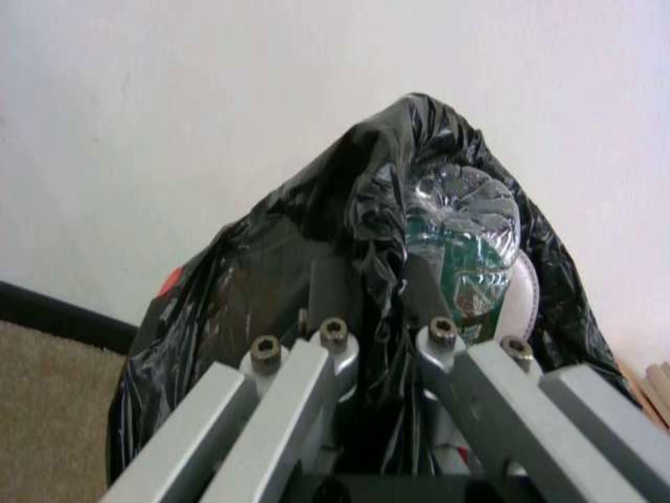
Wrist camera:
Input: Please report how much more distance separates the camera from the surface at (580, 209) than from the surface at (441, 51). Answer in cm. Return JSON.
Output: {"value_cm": 16.2}
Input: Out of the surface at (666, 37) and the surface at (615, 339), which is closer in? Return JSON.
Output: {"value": "surface at (666, 37)"}
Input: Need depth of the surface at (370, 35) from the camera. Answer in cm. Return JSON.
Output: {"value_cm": 35.5}
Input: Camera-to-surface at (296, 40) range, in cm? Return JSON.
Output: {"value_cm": 34.6}
